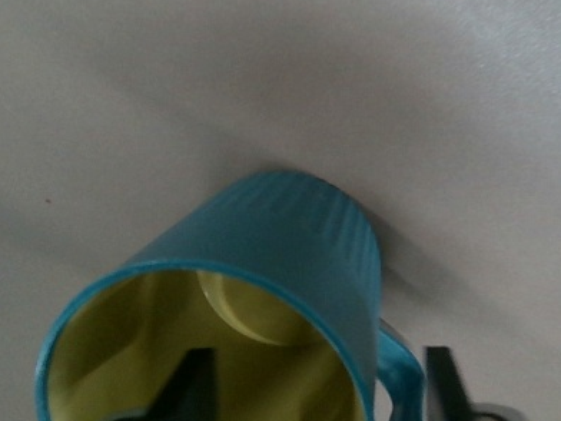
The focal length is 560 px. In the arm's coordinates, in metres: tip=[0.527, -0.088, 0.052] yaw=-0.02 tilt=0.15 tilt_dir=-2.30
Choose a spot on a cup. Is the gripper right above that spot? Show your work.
Cup: at (269, 311)
Going straight down, the gripper lands at: (339, 293)
Error right in the image ≈ -0.027 m
Error up in the image ≈ -0.007 m
Image right, in the arm's axes = (cos(yaw), sin(yaw)) = (cos(-0.02), sin(-0.02)) = (1.000, -0.020)
Image up, in the arm's axes = (-sin(yaw), cos(yaw)) = (0.020, 1.000)
Move = error right * image right + error up * image up = -0.027 * (1.000, -0.020) + (-0.007) * (0.020, 1.000) = (-0.027, -0.006) m
New position = tip + move = (0.527, -0.088) + (-0.027, -0.006) = (0.500, -0.094) m
Length of the move = sqrt((-0.027)^2 + (-0.006)^2) = 0.028 m
Lined up (within 0.02 m)? 0.028 >= 0.02, so no
